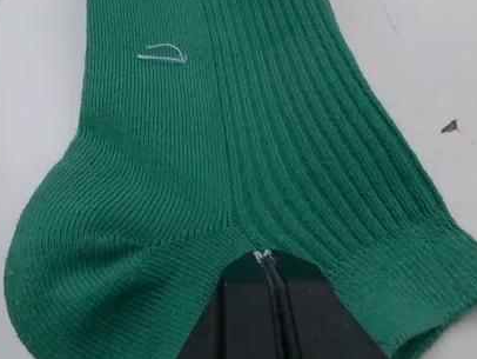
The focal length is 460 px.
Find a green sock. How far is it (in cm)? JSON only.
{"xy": [252, 140], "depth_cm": 11.5}
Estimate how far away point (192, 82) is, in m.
0.126
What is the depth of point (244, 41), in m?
0.133
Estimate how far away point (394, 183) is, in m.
0.104
